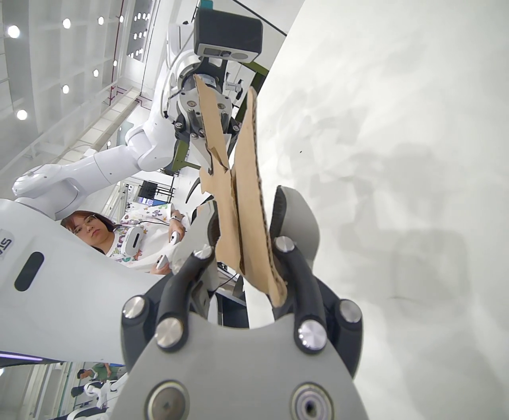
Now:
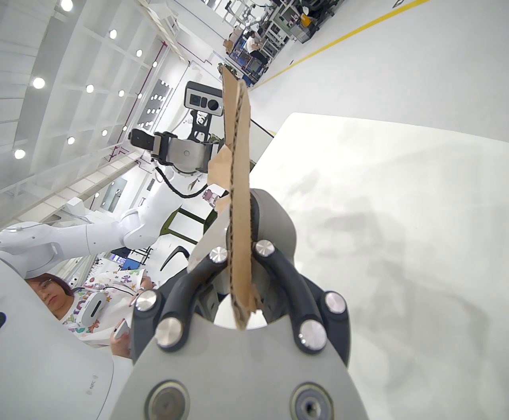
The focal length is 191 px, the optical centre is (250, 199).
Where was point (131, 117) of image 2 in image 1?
[119, 47]
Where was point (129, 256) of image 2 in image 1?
[155, 197]
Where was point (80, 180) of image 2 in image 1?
[88, 130]
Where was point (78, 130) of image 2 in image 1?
[69, 75]
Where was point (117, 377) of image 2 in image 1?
hidden
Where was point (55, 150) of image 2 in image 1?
[54, 103]
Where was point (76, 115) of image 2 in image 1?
[62, 58]
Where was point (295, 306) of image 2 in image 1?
on the gripper
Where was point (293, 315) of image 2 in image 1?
on the gripper
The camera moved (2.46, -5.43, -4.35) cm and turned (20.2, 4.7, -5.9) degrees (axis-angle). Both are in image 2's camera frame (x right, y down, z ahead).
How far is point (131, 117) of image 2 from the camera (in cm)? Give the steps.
Match in image 1: (119, 47)
Lens distortion: too large to triangulate
Estimated depth ≈ 616.5 cm
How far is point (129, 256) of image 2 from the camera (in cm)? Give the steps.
Match in image 1: (155, 197)
Lens distortion: small
Without the rotation = (155, 197) rotated by (-20.2, -4.7, 5.9) degrees = (126, 256)
Parallax in x = 126 − 129 = -3 px, too small to triangulate
Estimated depth ≈ 497.1 cm
